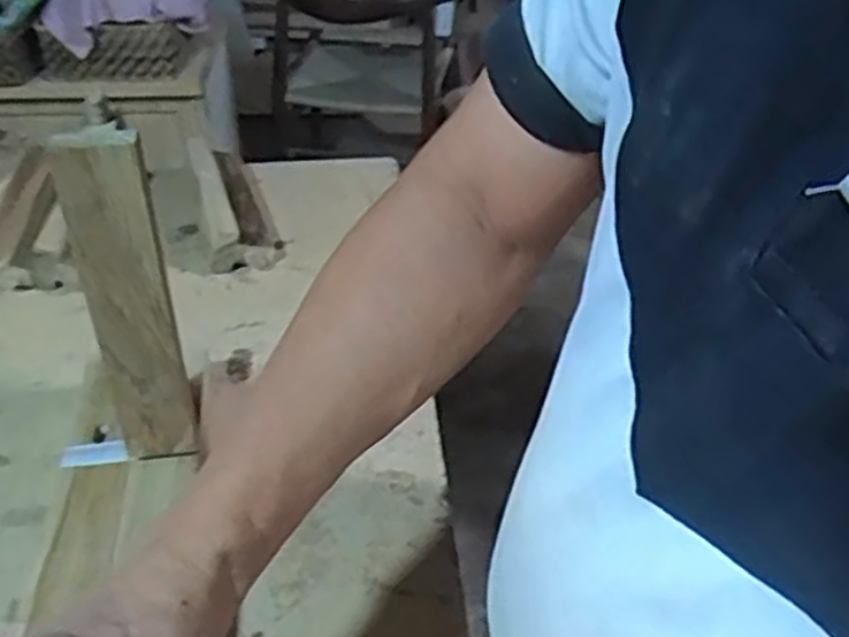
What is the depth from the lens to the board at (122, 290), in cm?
50.1
